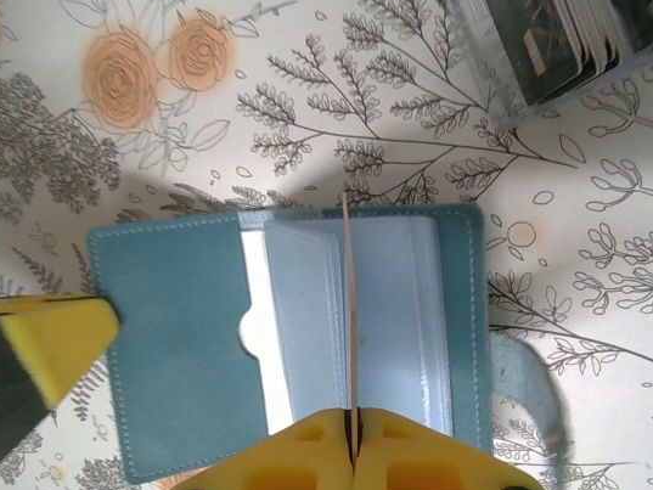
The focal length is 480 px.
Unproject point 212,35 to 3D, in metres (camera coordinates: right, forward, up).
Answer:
(-0.044, 0.184, 0.080)

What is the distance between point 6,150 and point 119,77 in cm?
8.1

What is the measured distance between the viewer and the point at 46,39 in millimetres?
214

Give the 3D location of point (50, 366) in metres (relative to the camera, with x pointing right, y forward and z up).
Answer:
(-0.092, 0.160, -0.041)

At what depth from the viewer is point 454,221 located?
0.497ft

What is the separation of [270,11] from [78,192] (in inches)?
4.94

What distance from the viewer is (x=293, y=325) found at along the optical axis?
183 millimetres

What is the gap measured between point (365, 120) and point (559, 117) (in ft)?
0.21

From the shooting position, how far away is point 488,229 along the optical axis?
0.527 ft

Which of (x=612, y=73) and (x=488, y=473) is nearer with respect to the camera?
(x=488, y=473)

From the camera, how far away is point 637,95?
13.6cm

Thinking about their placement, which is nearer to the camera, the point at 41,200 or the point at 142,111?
the point at 142,111

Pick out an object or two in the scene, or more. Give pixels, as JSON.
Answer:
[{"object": "tan credit card", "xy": [354, 338]}, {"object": "clear plastic box", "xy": [550, 22]}]

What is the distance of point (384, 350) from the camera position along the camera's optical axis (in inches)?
5.86

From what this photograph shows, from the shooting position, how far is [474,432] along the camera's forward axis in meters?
0.16

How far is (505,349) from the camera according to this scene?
16.6 centimetres

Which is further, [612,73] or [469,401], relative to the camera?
[469,401]

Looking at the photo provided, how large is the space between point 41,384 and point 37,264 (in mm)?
112
